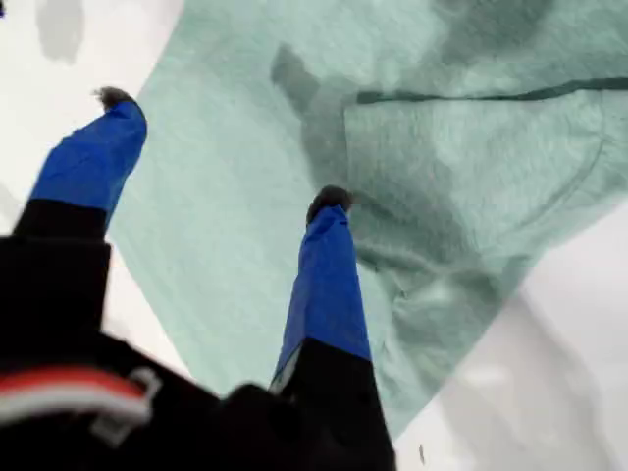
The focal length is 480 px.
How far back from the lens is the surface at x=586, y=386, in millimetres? around 199mm
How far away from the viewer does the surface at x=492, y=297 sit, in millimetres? around 205mm
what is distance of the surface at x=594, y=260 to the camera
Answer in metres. around 0.180m
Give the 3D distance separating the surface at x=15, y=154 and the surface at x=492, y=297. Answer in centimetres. around 37.2cm
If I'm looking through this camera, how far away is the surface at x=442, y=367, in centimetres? around 22.9cm
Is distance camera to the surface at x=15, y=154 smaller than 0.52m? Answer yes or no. yes
